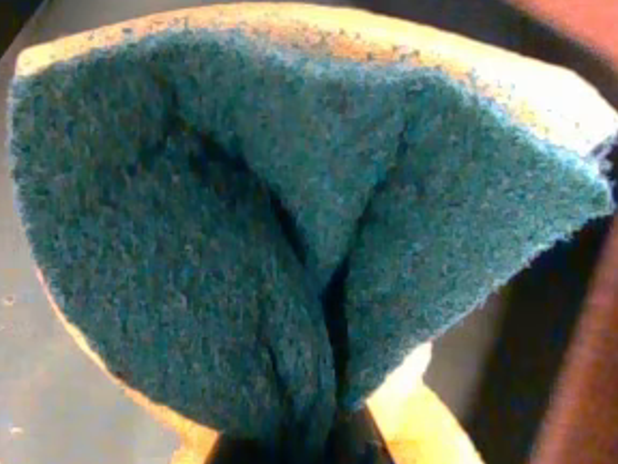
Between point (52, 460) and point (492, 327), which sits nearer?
point (52, 460)

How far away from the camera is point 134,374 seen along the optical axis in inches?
3.29

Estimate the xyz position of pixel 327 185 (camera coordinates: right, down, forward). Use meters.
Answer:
(0.002, -0.005, 0.079)

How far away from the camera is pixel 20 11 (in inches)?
8.14

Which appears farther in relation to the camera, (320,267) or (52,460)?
(52,460)

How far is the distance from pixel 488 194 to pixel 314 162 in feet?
0.064

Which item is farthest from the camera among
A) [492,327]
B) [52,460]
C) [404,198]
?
[492,327]

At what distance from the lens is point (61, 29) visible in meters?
0.211

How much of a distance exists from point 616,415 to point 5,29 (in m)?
0.236

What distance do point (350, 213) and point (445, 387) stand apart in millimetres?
162

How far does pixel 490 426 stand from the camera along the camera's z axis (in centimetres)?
23.0

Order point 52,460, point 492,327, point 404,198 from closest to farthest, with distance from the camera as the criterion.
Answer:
point 404,198
point 52,460
point 492,327

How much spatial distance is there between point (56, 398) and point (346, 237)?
149 mm

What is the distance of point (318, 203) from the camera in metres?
0.080

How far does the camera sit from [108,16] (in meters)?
0.215

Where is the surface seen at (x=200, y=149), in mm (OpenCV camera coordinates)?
(-13, -10, 80)

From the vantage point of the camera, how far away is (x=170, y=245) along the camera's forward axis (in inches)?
3.18

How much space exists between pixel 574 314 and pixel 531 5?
0.114 m

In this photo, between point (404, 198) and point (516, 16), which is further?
point (516, 16)

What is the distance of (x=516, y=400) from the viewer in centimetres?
23.3

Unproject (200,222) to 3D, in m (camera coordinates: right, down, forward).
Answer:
(-0.012, -0.001, 0.080)

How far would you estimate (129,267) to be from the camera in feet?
0.268

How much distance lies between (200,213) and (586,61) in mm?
221
